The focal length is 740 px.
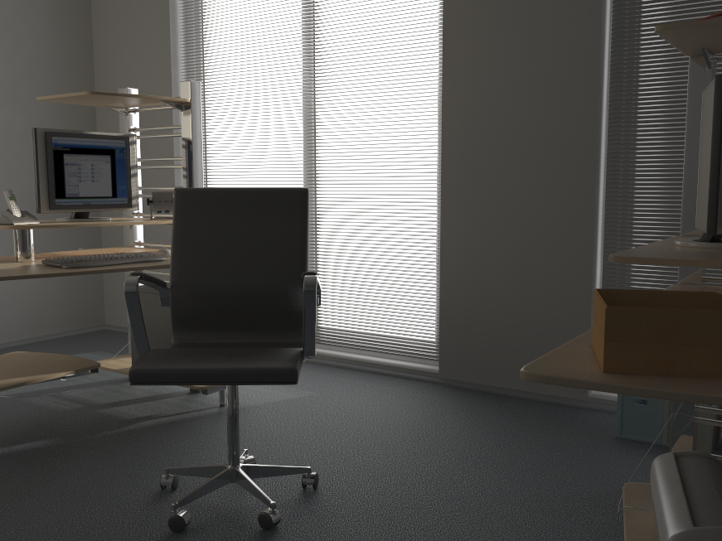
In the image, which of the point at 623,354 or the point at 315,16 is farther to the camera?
the point at 315,16

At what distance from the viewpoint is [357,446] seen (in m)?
2.99

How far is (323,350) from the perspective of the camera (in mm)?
4490

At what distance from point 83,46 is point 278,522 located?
4.13m

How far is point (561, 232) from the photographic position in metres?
3.50

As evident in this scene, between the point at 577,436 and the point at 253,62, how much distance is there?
9.96 ft

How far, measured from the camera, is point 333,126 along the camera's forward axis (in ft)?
14.4

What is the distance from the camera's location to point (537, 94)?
11.5ft

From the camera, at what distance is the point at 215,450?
2943mm

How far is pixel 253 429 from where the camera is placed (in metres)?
3.19

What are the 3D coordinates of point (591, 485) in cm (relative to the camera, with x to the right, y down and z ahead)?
(81, 76, 259)

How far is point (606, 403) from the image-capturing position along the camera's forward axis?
3461mm

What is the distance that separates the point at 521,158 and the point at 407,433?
144 cm

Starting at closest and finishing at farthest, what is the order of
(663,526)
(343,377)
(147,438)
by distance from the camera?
(663,526)
(147,438)
(343,377)

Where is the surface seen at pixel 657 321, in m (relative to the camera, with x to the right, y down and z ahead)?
(0.50, 0.08, 1.23)

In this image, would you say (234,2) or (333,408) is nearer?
(333,408)

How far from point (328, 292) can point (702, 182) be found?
2816 mm

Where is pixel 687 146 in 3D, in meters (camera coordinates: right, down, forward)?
(1.05, -0.40, 2.37)

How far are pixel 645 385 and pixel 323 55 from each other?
11.4 feet

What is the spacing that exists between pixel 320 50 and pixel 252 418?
7.45 feet

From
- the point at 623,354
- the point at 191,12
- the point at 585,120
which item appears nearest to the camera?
the point at 623,354

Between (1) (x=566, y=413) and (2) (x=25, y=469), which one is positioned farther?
(1) (x=566, y=413)

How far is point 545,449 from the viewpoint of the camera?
116 inches
